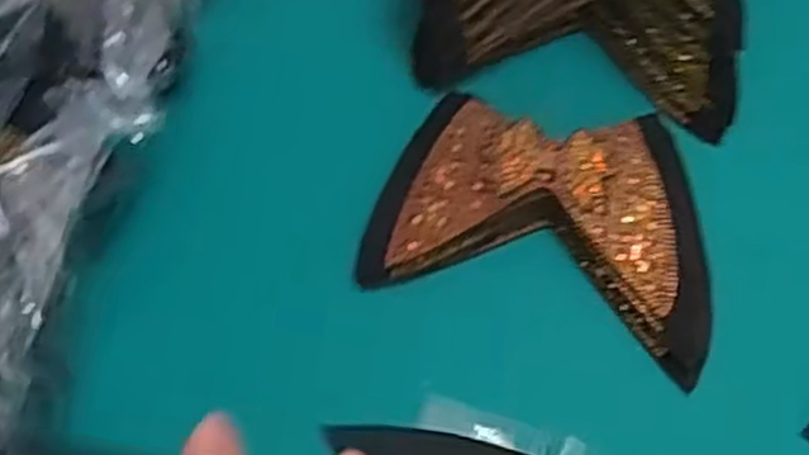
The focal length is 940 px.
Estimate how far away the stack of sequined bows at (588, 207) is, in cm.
60.7
